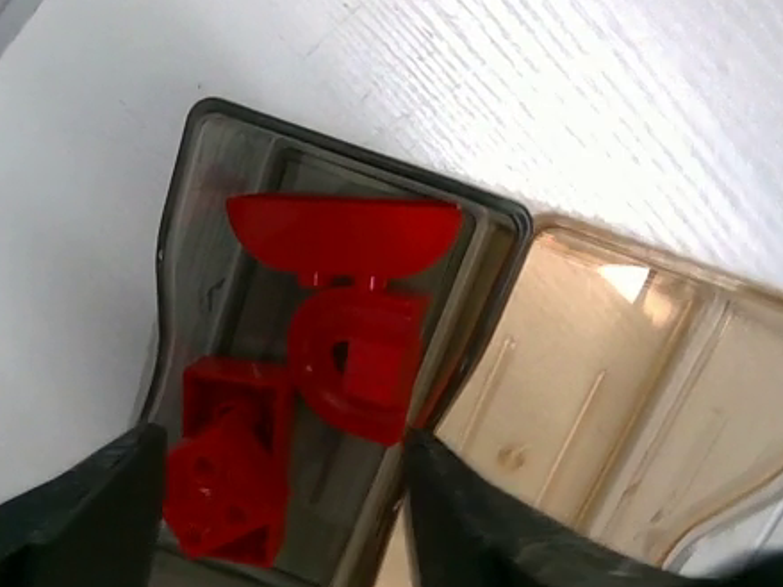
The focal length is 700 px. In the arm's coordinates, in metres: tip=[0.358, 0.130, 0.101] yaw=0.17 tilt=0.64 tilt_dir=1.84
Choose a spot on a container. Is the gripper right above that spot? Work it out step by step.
Container: pixel (182, 197)
Spot straight below the gripper: (306, 366)
Error right in the picture ≈ -0.026 m
Error up in the picture ≈ 0.050 m
Picture right, in the arm's axes = (cos(yaw), sin(yaw)) = (cos(0.17), sin(0.17)) = (0.986, 0.169)
Picture up, in the arm's axes = (-sin(yaw), cos(yaw)) = (-0.169, 0.986)
Move = error right × picture right + error up × picture up = -0.026 × (0.986, 0.169) + 0.050 × (-0.169, 0.986) = (-0.034, 0.045) m
New position = tip + move = (0.358, 0.130) + (-0.034, 0.045) = (0.324, 0.175) m
Length of the move = √((-0.034)² + 0.045²) = 0.056 m
Lined up (within 0.02 m)? 0.056 ≥ 0.02, so no
